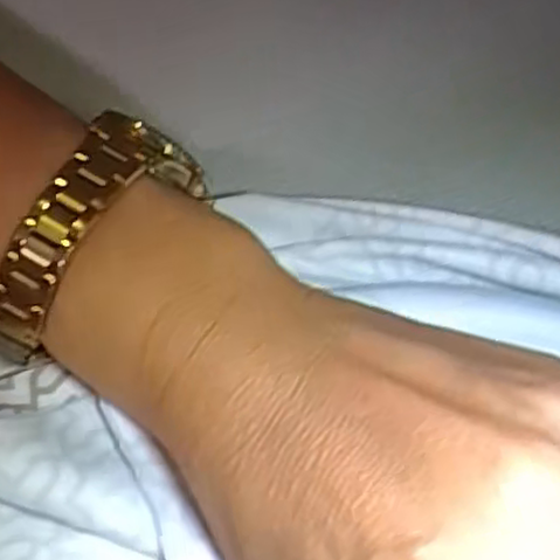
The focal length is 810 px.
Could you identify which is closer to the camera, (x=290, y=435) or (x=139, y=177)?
(x=290, y=435)

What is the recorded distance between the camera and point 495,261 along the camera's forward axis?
0.227 meters

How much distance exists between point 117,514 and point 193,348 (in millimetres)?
41

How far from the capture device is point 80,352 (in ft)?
0.604

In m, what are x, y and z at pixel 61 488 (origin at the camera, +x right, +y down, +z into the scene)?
(-0.048, 0.046, 0.178)

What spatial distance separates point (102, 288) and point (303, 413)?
0.171 ft

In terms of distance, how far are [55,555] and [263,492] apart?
0.181 ft

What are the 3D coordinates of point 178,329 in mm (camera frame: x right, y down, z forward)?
(-22, 11, 176)

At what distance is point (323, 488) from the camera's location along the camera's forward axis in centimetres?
15.4

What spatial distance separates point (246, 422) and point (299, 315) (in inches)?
1.14

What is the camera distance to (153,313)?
17.7 centimetres

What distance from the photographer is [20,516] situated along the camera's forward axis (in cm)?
18.4

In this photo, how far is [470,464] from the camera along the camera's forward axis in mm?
147

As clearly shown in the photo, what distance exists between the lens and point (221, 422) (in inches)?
6.66

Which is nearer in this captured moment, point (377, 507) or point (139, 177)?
point (377, 507)

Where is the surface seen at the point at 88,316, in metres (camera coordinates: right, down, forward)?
(-0.043, 0.008, 0.178)

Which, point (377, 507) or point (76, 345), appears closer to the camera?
point (377, 507)

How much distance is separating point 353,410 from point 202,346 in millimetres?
35

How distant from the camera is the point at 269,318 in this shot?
18.0cm

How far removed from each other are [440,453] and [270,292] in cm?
5.4

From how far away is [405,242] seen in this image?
22.9cm
